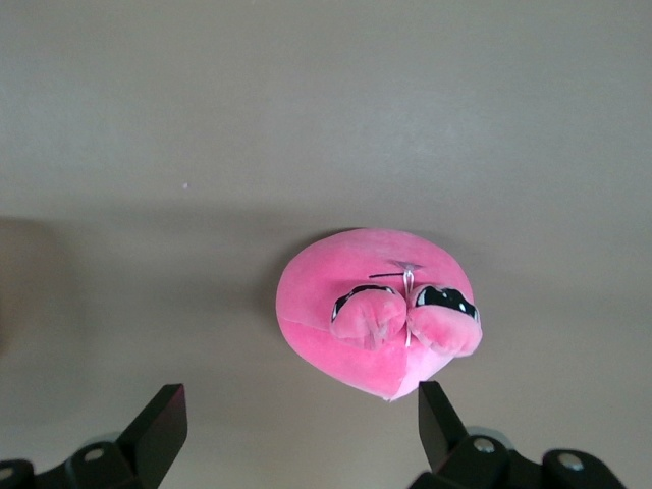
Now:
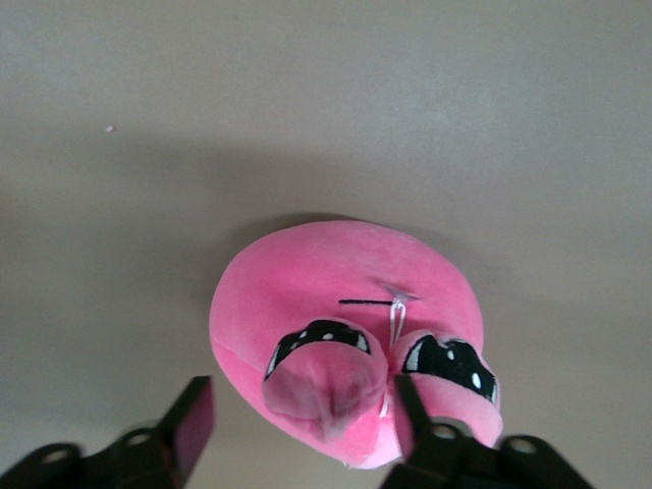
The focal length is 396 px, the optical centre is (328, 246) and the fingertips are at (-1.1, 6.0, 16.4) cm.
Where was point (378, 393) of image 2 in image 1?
[402, 317]
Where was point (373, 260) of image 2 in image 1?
[387, 249]
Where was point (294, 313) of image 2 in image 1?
[340, 287]
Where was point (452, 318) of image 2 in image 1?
[446, 281]
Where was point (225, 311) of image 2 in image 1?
[290, 297]
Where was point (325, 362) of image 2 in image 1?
[368, 300]
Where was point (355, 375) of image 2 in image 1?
[387, 304]
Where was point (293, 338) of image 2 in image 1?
[345, 297]
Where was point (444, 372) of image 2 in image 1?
[441, 303]
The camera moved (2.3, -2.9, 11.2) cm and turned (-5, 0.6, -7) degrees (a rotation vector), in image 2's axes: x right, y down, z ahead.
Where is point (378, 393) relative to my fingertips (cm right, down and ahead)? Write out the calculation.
Match in image 1: (402, 317)
Lens distortion: small
Without the rotation = (402, 317) rotated by (5, -0.6, 7) degrees = (390, 290)
Shift in y = 290 - 393 = -103 px
Pixels from centre = 290 - 246 = 44 px
Depth = (focal length * move down - pixels from centre * move ahead) / shift = (396 * (-2.9) - 44 * 11.2) / (-103) = (-1148.4 - 492.8) / (-103) = -1641.2 / (-103) = 15.9 cm
Right of the camera = (x - centre x) * depth / focal length = (378 - 328) * 15.9 / 396 = 2.0 cm
Down from the camera = (y - centre y) * depth / focal length = (393 - 246) * 15.9 / 396 = 5.9 cm
Offset = (right, down, depth) - fingertips = (2.0, 5.9, 15.9) - (-1.1, 6.0, 16.4) = (3.1, -0.1, -0.5) cm
Between the fingers? maybe
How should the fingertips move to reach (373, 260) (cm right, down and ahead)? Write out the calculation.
Match in image 1: (387, 249)
Lens distortion: small
Without the rotation = (387, 249) rotated by (5, -0.6, 7) degrees = (384, 221)
Shift in y = 221 - 260 = -39 px
Pixels from centre = 221 - 246 = -25 px
Depth = (focal length * move down - pixels from centre * move ahead) / shift = (396 * (-2.9) - (-25) * 11.2) / (-39) = (-1148.4 - (-280)) / (-39) = -868.4 / (-39) = 22.3 cm
Right of the camera = (x - centre x) * depth / focal length = (373 - 328) * 22.3 / 396 = 2.5 cm
Down from the camera = (y - centre y) * depth / focal length = (260 - 246) * 22.3 / 396 = 0.8 cm
Offset = (right, down, depth) - fingertips = (2.5, 0.8, 22.3) - (-1.1, 6.0, 16.4) = (3.6, -5.2, 5.9) cm
Between the fingers? no
